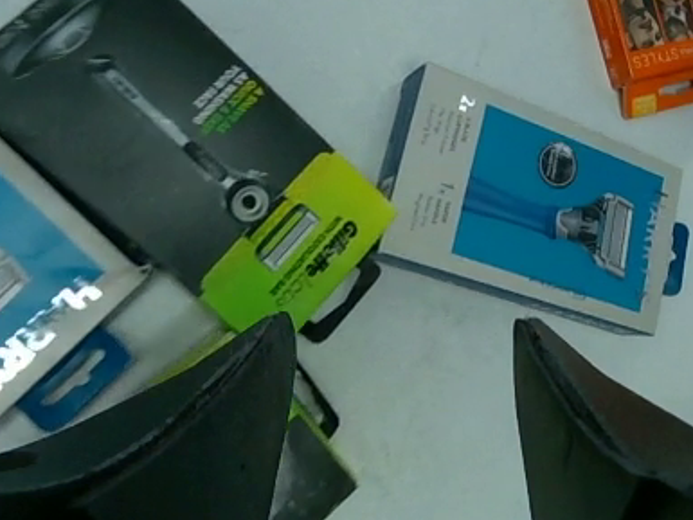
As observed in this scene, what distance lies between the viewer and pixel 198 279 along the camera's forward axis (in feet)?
1.076

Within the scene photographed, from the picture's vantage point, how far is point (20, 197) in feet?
1.075

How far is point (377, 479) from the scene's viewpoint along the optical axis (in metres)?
0.402

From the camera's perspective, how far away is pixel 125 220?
32.0 centimetres

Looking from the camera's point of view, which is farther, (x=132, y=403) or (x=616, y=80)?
(x=616, y=80)

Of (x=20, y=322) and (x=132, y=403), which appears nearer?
(x=132, y=403)

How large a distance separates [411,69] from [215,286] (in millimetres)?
184

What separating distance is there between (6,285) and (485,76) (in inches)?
11.31

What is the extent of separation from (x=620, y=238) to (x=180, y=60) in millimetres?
268

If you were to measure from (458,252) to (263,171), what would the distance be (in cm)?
11.6

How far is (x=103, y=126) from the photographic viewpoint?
0.320 m

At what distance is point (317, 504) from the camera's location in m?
0.336

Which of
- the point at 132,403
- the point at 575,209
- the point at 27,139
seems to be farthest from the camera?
the point at 575,209

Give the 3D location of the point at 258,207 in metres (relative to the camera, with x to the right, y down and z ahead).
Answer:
(-0.040, -0.024, 0.337)

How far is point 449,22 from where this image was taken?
43.0cm

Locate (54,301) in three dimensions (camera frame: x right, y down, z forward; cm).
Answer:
(-12.8, 1.8, 33.0)

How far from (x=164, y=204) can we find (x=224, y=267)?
3.8 cm

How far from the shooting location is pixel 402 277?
41.1cm

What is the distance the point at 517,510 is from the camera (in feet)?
1.395

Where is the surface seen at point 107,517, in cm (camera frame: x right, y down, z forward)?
(-2.1, 2.3, 6.7)

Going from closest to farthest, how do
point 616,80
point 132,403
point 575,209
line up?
point 132,403, point 575,209, point 616,80

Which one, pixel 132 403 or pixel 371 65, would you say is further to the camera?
pixel 371 65
